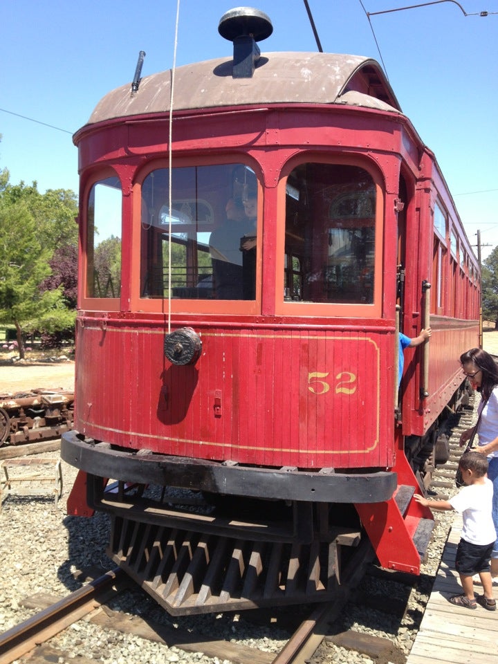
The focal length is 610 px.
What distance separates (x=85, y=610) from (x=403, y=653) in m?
2.10

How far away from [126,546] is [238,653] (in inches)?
46.1

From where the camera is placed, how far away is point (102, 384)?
4.17m

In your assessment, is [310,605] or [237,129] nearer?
[237,129]

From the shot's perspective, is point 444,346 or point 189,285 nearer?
point 189,285

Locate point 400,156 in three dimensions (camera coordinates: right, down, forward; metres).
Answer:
(0.94, -1.10, 3.82)

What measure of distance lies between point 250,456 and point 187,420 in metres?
0.46

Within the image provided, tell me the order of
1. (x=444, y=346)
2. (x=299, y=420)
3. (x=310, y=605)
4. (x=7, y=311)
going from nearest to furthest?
(x=299, y=420)
(x=310, y=605)
(x=444, y=346)
(x=7, y=311)

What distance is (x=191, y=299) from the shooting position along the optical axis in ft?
12.7

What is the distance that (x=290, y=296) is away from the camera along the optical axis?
3.70 m

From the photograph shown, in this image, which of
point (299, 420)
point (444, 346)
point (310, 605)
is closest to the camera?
point (299, 420)

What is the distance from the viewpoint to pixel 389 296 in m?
3.76

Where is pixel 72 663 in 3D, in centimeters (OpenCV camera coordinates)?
(-102, 193, 355)

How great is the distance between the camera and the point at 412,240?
4.50 metres

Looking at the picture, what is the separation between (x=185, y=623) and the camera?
13.6ft

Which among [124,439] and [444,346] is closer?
[124,439]

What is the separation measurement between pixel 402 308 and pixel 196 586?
2.43m

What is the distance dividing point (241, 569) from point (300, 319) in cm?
170

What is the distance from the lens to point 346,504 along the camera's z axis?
4.36m

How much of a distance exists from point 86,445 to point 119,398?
395 mm

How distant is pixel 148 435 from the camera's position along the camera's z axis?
3.94 metres

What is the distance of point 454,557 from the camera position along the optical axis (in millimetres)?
4535

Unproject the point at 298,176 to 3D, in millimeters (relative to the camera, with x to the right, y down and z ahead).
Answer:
(300, -942, 3703)
